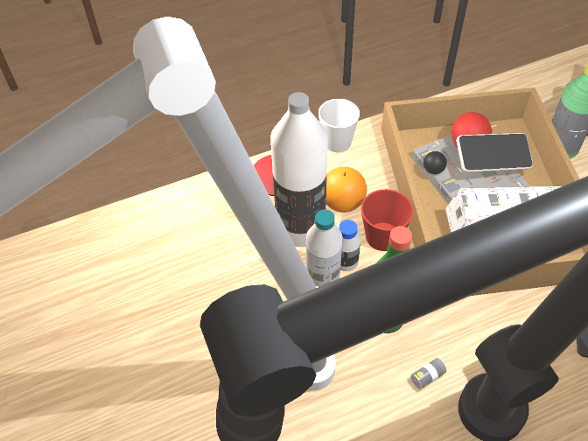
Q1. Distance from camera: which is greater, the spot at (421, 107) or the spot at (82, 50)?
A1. spot at (82, 50)

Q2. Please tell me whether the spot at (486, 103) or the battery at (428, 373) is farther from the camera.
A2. spot at (486, 103)

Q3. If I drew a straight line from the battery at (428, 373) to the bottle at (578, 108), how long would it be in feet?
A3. 1.8

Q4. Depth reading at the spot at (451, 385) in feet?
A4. 3.5

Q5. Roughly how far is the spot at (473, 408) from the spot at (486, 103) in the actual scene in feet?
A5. 2.0

